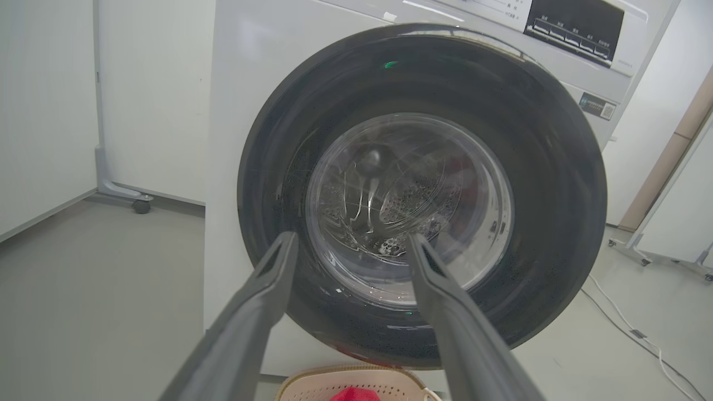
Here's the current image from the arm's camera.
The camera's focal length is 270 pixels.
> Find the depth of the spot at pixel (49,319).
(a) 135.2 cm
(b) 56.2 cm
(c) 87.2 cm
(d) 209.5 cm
(b)
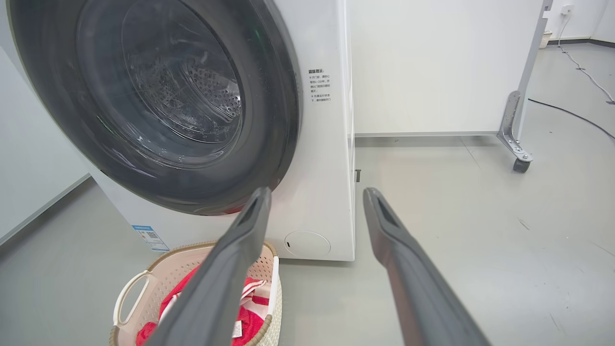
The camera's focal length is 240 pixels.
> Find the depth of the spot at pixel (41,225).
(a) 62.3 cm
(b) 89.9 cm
(b)
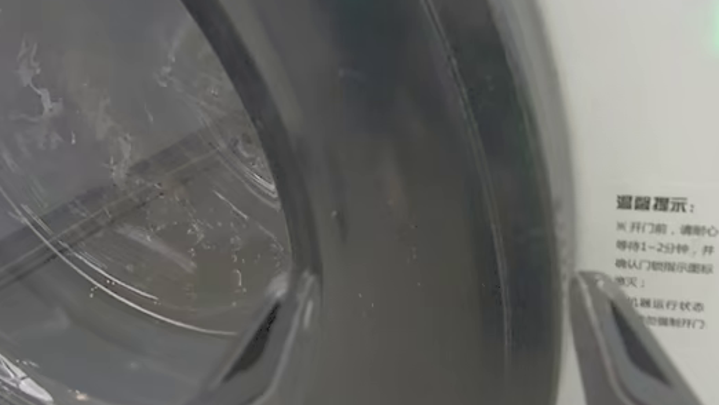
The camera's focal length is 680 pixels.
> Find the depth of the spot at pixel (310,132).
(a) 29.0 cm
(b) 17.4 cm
(b)
